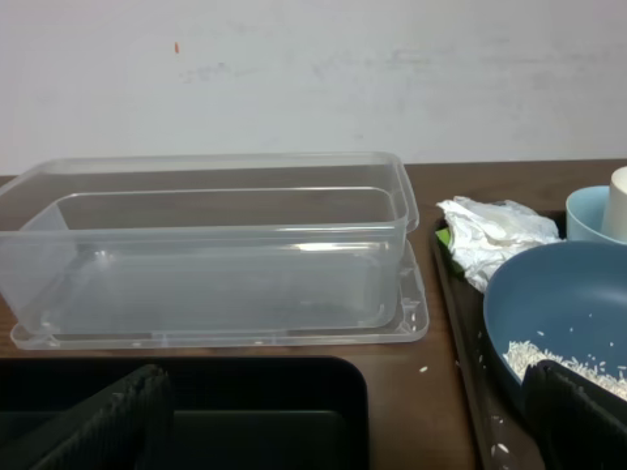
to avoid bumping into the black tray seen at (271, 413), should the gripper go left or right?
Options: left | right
right
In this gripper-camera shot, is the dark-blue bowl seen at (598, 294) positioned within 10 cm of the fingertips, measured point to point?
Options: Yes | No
No
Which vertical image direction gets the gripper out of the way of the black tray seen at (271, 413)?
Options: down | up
up
